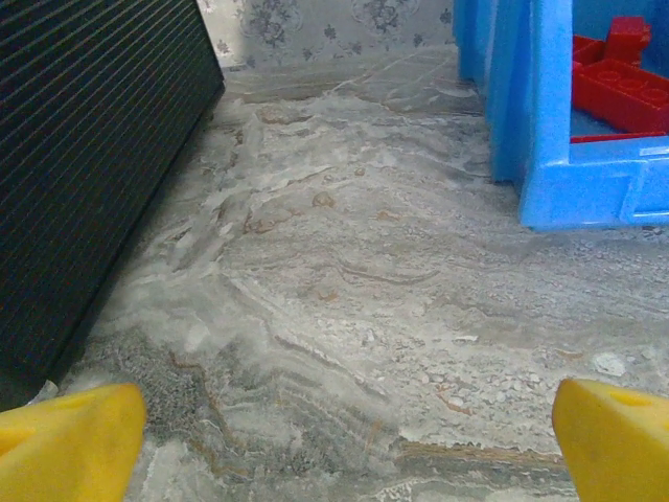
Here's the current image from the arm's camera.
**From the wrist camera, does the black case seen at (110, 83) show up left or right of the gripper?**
left

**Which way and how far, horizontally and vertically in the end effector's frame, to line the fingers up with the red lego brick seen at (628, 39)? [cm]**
right: 19.3cm and up: 8.3cm

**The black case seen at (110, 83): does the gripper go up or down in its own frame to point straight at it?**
up

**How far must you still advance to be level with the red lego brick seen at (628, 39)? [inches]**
9.6in

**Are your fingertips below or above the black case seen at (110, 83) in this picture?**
below

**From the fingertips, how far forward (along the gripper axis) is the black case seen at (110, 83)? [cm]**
16.0cm

